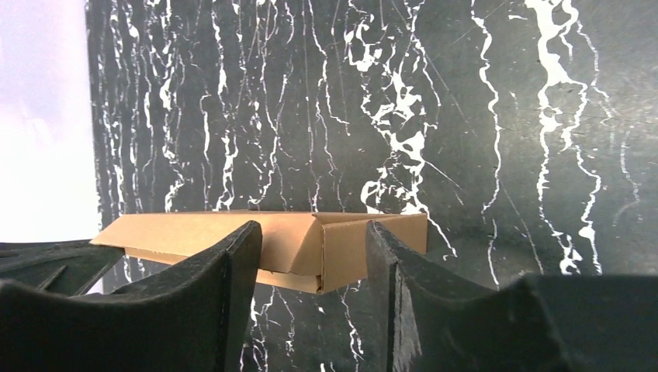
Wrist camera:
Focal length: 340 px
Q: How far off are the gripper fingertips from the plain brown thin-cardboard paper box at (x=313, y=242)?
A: 0.6 cm
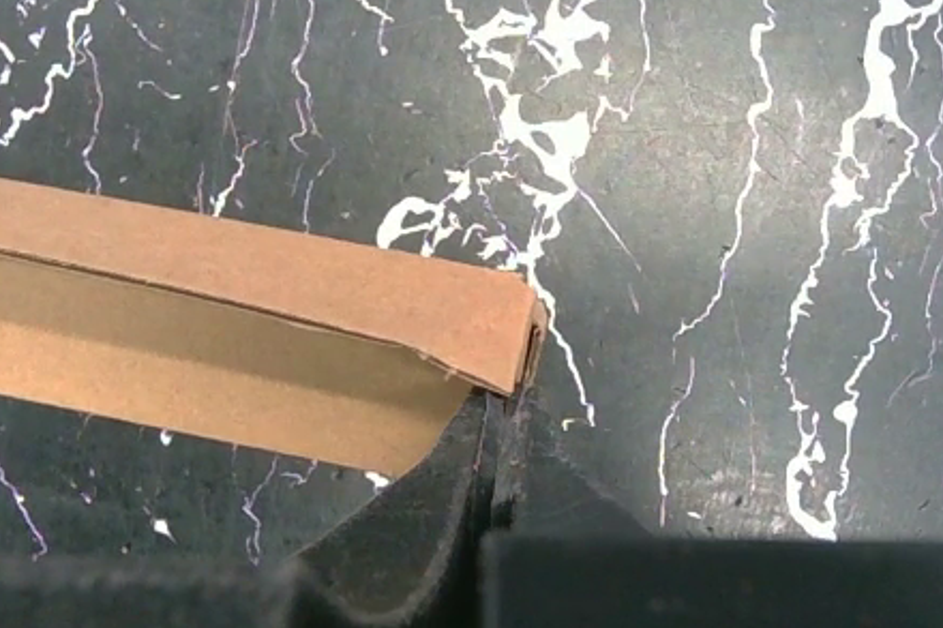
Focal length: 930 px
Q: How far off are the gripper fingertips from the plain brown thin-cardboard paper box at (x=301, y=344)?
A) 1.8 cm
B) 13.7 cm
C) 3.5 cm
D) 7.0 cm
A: C
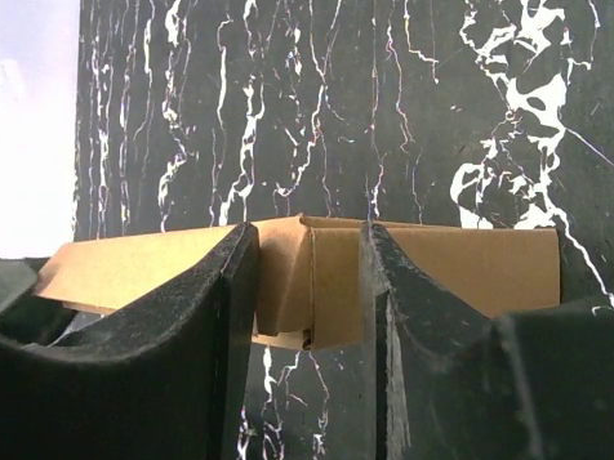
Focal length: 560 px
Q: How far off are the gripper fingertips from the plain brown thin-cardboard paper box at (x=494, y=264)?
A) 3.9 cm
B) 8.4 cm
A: B
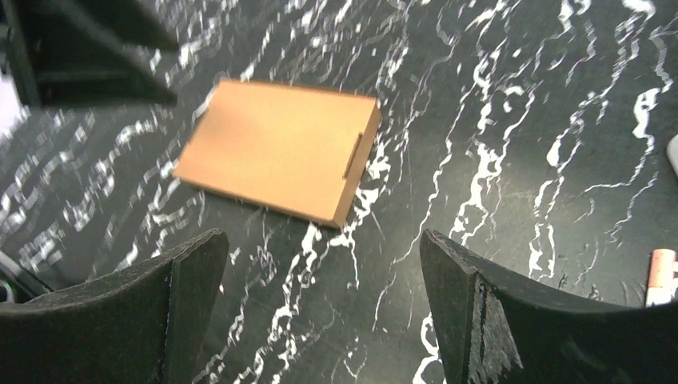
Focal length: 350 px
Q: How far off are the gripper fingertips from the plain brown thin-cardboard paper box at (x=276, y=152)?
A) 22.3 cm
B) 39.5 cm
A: A
